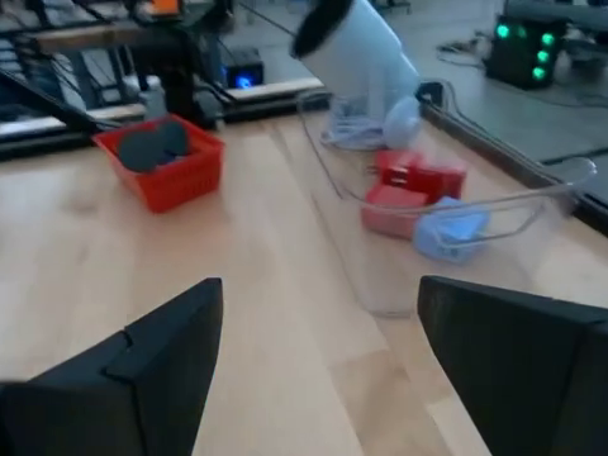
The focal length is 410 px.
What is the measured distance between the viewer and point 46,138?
621 millimetres

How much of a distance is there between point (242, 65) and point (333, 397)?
7.993ft

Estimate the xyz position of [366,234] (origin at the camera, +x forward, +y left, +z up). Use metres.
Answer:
(0.409, -0.061, -0.007)

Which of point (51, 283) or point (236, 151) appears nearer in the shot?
point (51, 283)

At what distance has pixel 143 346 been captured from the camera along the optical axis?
0.07 meters

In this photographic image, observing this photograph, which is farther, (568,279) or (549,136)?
(549,136)

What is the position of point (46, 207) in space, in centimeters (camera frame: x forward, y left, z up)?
(48.6, 31.4, 2.5)

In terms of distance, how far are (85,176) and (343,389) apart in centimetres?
45.7

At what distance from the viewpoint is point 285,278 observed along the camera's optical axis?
0.36 meters

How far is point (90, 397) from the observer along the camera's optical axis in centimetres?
4.8

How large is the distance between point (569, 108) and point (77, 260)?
11.016 ft

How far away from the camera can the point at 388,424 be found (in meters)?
0.25

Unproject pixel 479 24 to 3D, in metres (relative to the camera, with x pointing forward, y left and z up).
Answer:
(4.478, -1.882, 2.189)

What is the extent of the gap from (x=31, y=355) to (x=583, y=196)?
51.4 cm

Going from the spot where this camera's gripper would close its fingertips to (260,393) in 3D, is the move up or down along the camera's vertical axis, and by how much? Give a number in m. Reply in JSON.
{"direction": "down", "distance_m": 0.091}

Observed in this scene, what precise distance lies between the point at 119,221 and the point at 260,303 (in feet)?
0.70

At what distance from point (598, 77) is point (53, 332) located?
164.38 inches

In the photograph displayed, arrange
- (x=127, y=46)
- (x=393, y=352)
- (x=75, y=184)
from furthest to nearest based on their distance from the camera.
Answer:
(x=127, y=46)
(x=75, y=184)
(x=393, y=352)

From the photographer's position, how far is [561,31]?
3057mm

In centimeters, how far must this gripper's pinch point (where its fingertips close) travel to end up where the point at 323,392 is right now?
18.5

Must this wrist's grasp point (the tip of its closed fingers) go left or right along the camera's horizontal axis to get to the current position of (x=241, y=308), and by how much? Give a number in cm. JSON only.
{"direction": "left", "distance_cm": 5.8}

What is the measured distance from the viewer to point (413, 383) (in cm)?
27.4

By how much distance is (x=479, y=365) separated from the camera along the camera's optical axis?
8.2 cm

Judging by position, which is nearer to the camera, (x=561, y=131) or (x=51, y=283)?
(x=51, y=283)

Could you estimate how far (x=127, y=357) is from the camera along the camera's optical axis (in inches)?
2.46

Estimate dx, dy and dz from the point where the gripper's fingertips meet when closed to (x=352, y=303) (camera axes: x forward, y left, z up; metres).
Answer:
(0.226, -0.033, -0.042)

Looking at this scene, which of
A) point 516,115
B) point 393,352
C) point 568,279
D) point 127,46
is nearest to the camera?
point 393,352
